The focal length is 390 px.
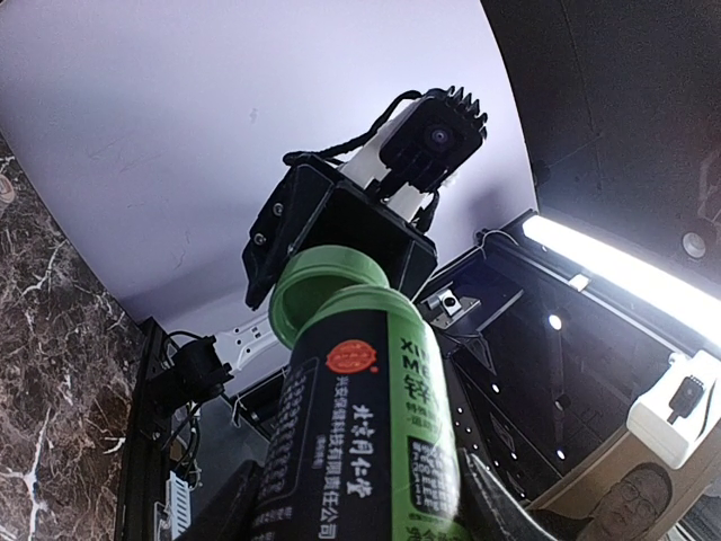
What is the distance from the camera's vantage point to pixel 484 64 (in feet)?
2.396

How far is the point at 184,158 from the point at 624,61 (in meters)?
2.787

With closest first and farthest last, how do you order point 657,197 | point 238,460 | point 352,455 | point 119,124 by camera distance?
point 352,455, point 119,124, point 238,460, point 657,197

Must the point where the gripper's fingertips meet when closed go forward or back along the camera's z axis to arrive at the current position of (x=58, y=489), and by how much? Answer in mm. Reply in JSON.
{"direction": "forward", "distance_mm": 169}

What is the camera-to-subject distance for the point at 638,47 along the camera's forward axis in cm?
172.2

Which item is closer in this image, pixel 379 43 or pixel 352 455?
pixel 352 455

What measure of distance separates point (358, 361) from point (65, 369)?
47.2cm

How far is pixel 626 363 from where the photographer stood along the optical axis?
2.957 meters

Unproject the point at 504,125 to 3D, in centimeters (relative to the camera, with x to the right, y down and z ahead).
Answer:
(35.5, -33.9, 80.4)

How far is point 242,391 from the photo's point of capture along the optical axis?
2.848 ft

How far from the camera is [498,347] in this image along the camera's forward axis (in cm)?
525.0

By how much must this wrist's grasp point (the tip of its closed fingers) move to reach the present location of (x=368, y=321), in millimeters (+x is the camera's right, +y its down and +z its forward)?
(3, -40, 14)

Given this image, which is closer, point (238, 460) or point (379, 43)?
point (379, 43)

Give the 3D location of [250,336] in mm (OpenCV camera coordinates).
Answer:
(-146, 93, 547)

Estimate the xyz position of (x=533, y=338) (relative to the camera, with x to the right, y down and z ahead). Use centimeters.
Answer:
(219.3, 79.4, 424.7)

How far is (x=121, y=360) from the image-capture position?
52.5 cm

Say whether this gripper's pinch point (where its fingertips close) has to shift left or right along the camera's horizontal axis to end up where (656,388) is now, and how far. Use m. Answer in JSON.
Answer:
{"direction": "right", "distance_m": 0.409}

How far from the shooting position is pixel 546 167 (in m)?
2.646

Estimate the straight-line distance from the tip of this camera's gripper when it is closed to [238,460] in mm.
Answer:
729

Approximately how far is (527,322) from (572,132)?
2400mm

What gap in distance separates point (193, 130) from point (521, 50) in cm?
263.8

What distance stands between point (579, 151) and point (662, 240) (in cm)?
102.6

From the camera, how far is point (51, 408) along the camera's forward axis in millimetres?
322

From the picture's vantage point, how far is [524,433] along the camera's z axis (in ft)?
16.940

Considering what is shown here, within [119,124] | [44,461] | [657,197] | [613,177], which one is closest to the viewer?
[44,461]

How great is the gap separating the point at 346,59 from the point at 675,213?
274.6 centimetres
